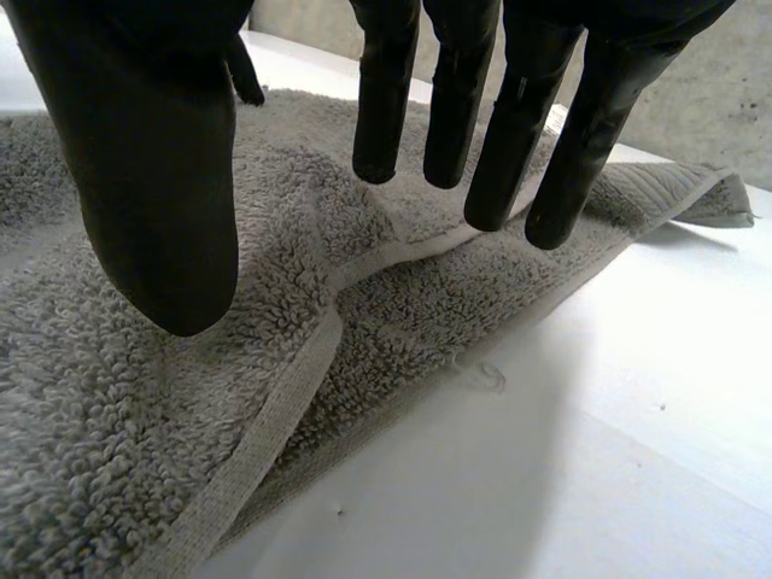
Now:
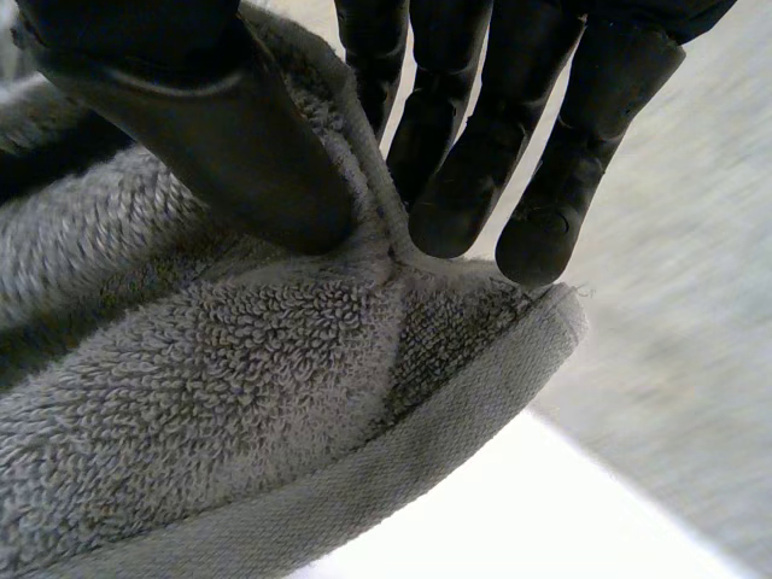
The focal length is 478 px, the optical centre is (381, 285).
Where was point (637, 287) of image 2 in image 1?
out of view
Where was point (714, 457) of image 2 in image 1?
out of view
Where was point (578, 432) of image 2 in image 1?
out of view
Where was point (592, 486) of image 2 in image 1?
out of view
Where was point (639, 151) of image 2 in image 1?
out of view
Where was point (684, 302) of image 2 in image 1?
out of view
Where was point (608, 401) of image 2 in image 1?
out of view
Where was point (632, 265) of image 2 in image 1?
out of view
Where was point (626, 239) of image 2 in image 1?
out of view
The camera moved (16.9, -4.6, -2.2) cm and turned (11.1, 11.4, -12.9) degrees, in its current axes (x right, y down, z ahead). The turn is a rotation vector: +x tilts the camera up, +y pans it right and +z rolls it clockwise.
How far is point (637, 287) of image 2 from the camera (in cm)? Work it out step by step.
In image 1: out of view, so can't triangulate
Depth by eye ≈ 55.1 cm
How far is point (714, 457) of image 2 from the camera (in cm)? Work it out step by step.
In image 1: out of view, so can't triangulate
Depth by eye ≈ 52.7 cm
